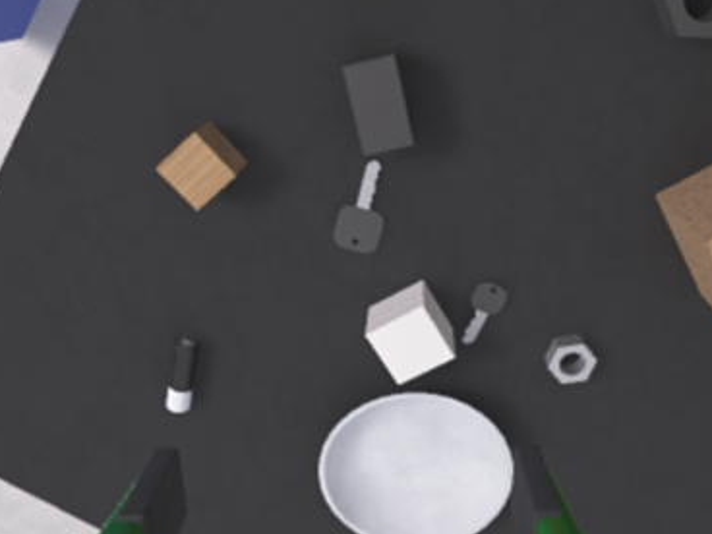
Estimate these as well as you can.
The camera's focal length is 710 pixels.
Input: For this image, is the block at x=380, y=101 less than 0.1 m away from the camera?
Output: No
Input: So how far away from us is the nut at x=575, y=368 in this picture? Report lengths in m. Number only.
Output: 0.438
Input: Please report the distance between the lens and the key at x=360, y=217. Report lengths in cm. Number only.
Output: 41.5
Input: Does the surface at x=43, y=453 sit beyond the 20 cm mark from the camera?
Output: Yes
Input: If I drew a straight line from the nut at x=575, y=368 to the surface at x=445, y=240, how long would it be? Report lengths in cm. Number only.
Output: 11.8
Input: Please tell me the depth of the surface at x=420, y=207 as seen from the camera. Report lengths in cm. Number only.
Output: 41.3
